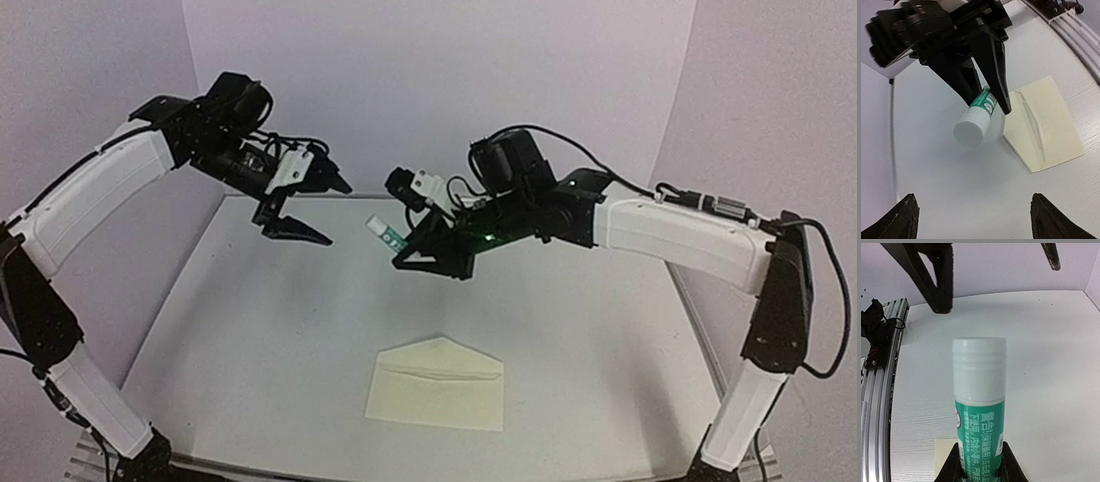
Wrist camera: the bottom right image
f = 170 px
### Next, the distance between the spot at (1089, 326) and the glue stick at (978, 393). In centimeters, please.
The distance is about 57.2cm.

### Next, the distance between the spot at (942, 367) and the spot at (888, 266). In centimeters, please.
The distance is about 39.5cm.

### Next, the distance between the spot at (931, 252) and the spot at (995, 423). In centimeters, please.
The distance is about 13.4cm.

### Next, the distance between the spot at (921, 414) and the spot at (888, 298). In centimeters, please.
The distance is about 46.7cm.

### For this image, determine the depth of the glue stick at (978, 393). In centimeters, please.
Around 5.6cm.

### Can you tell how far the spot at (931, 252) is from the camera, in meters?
Close to 0.117m.

